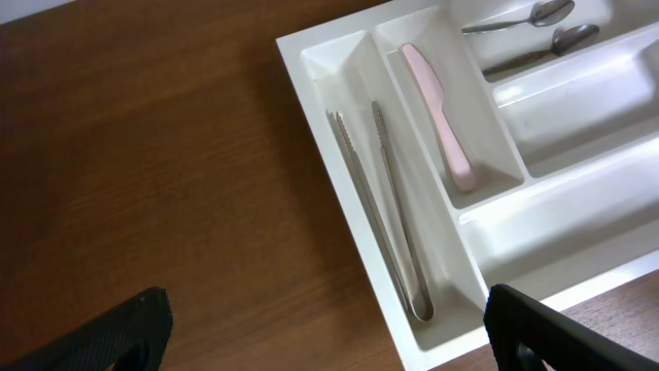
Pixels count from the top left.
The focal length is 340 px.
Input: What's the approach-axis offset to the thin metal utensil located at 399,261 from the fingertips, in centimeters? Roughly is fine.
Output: 21cm
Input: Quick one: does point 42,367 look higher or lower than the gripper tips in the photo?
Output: lower
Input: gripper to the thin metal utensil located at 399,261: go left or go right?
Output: right
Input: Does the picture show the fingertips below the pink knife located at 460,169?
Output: yes
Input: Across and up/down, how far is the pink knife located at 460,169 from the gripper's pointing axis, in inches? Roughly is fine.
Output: 5in to the right and 3in down
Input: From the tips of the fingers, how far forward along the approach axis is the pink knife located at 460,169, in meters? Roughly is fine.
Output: 0.26m
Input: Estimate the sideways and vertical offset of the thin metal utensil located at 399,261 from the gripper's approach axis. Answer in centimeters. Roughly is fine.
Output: 7cm to the right and 15cm down
